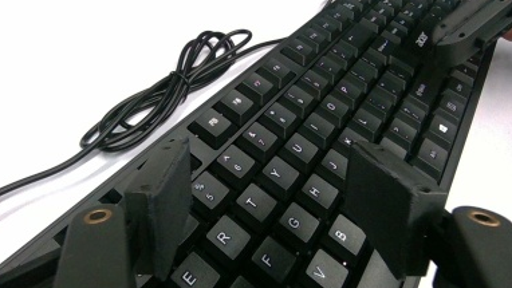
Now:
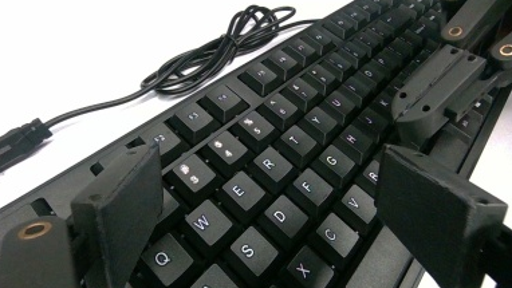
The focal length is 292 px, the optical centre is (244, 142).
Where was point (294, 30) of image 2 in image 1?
[252, 54]
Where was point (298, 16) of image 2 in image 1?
[256, 38]
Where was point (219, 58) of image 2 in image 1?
[170, 99]
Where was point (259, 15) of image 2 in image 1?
[213, 41]
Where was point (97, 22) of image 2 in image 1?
[29, 65]
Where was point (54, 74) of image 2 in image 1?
out of view
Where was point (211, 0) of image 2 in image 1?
[160, 26]
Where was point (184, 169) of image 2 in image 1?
hidden
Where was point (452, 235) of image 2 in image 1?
on the gripper
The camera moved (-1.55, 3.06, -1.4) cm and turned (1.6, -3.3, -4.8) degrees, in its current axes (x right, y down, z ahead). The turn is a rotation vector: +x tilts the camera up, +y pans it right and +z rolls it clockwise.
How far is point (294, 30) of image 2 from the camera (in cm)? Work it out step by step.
In image 1: (252, 54)
Lens distortion: small
Corrected for the turn = (252, 54) rotated by (-1.6, 3.3, 4.8) degrees = (276, 64)
Parallax in y = 64 - 30 = 34 px
Pixels from centre = 64 - 142 = -78 px
Depth = (focal length × move down - pixels from centre × move ahead) / parallax = (292 × 3.06 - (-78) × (-1.4)) / 34 = (893.52 - 109.2) / 34 = 784.32 / 34 = 23.1 cm
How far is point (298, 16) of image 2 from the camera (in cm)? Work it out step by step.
In image 1: (256, 38)
Lens distortion: small
Corrected for the turn = (256, 38) rotated by (-1.6, 3.3, 4.8) degrees = (281, 49)
Parallax in y = 49 - 16 = 33 px
Pixels from centre = 49 - 142 = -93 px
Depth = (focal length × move down - pixels from centre × move ahead) / parallax = (292 × 3.06 - (-93) × (-1.4)) / 33 = (893.52 - 130.2) / 33 = 763.32 / 33 = 23.1 cm
